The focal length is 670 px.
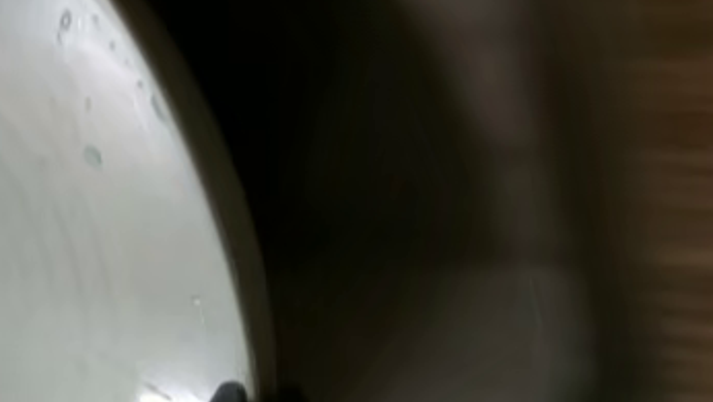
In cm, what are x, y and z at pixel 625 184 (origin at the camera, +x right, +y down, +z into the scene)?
(3.7, -0.2, 10.0)

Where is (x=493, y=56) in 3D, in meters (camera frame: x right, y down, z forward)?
(0.019, -0.020, 0.097)

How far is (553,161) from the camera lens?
0.330ft

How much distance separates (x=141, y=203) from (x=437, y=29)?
2.31 inches

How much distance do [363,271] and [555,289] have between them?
0.030 meters

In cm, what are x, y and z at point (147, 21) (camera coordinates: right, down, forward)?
(-3.5, -3.0, 10.8)

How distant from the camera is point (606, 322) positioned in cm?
10.8

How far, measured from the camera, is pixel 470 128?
4.02 inches

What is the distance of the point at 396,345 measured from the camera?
0.121 metres

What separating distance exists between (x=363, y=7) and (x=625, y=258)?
5.3cm

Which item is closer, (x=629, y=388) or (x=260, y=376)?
(x=260, y=376)

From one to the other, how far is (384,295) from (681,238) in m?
0.045

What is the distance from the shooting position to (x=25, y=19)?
0.111 m

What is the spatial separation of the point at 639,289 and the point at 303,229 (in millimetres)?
52

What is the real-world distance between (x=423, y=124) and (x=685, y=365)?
5.2cm

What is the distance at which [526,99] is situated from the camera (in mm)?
98

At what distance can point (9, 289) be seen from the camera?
0.134 m

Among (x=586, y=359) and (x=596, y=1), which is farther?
(x=586, y=359)

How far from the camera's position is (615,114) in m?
0.096

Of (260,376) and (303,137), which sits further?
(303,137)

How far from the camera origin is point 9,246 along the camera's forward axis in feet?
0.427
